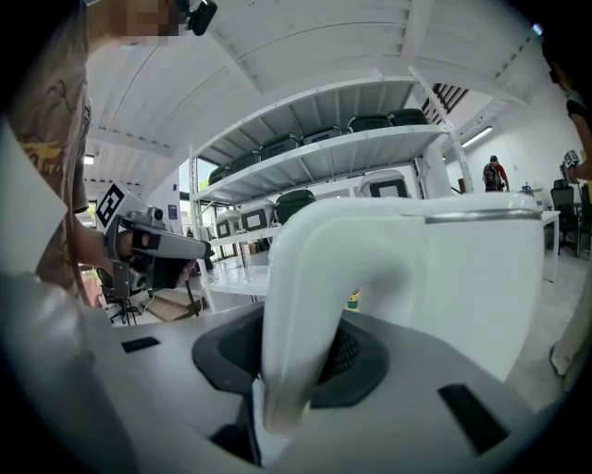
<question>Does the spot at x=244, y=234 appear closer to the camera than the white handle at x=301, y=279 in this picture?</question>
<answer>no</answer>
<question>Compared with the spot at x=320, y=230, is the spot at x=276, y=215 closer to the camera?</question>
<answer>no</answer>
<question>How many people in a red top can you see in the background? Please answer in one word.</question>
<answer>One</answer>
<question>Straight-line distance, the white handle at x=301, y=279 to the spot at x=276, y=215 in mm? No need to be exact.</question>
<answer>979 mm</answer>
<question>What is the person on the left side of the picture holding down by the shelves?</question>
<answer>It is a grey handheld device with a black-and-white square marker attached.</answer>
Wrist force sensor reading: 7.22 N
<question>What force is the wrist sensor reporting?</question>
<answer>7.22 N</answer>
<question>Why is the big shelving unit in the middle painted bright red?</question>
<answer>The shelving unit isn't red; it is white.</answer>
